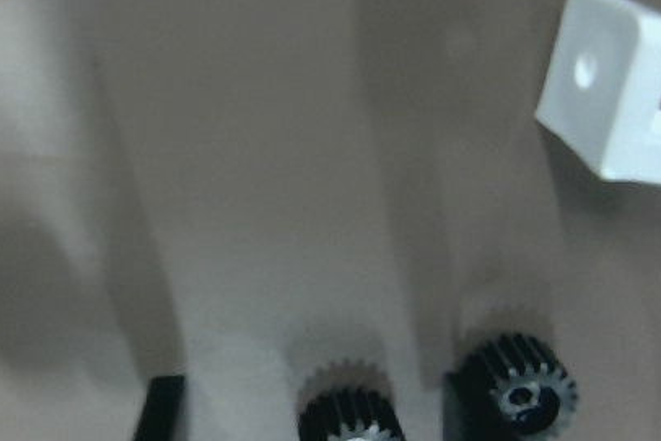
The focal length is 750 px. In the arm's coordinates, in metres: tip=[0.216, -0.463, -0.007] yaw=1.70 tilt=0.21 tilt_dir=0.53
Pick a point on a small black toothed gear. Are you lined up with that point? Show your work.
Small black toothed gear: at (531, 386)
Spot straight below the gripper: (313, 415)
Gap right in the picture ≈ 0.043 m
Gap up in the picture ≈ 0.010 m
Picture right, in the arm's axes = (cos(yaw), sin(yaw)) = (cos(1.70), sin(1.70)) = (-0.129, 0.992)
Picture up, in the arm's axes = (-sin(yaw), cos(yaw)) = (-0.992, -0.129)
Move = gap right × picture right + gap up × picture up = 0.043 × (-0.129, 0.992) + 0.010 × (-0.992, -0.129) = (-0.015, 0.041) m
New position = tip + move = (0.216, -0.463) + (-0.015, 0.041) = (0.201, -0.422) m
Distance to move = √((-0.015)² + 0.041²) = 0.044 m
Lined up (within 0.02 m)? 0.044 ≥ 0.02, so no
